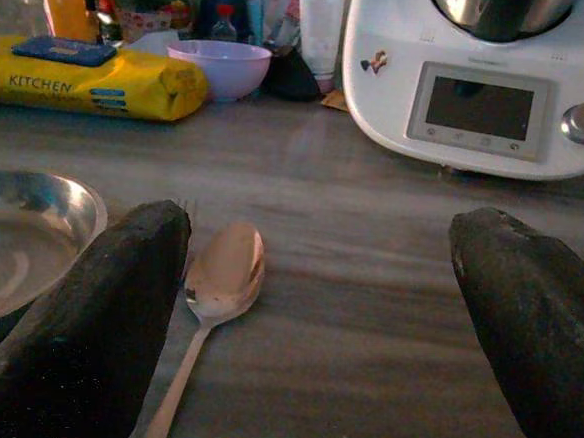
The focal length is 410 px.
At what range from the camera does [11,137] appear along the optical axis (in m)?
0.37

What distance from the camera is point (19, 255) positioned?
218mm

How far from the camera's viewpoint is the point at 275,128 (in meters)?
0.47

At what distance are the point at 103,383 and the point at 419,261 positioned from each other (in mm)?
232

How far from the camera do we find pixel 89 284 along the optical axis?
64mm

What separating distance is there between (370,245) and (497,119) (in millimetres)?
200

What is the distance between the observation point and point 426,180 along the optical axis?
0.38 metres

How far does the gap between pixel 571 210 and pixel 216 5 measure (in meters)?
0.55

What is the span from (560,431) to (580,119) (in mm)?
377

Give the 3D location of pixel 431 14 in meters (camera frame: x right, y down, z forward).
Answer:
(0.145, -0.213, 0.411)

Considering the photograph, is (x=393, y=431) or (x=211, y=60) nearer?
(x=393, y=431)

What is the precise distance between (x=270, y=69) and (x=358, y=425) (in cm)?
51.4

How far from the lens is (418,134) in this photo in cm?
38.1

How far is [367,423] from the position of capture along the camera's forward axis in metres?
0.16

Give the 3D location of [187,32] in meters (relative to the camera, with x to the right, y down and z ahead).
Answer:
(-0.164, -0.292, 0.619)

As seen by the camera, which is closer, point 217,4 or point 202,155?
point 202,155

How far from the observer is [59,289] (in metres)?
0.06

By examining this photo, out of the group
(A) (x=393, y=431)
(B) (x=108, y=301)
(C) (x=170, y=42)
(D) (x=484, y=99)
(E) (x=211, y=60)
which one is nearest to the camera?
(B) (x=108, y=301)

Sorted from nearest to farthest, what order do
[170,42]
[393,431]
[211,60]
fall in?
1. [393,431]
2. [211,60]
3. [170,42]

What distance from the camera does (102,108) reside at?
0.41m

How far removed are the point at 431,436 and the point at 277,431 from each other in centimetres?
6.1

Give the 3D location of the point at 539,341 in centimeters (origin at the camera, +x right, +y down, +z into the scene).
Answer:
(4.1, 2.0, 6.7)
